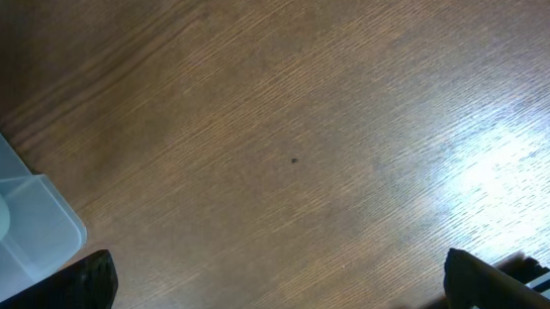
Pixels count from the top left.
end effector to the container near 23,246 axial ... 0.162 metres
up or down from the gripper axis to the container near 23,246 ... down
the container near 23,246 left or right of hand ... left
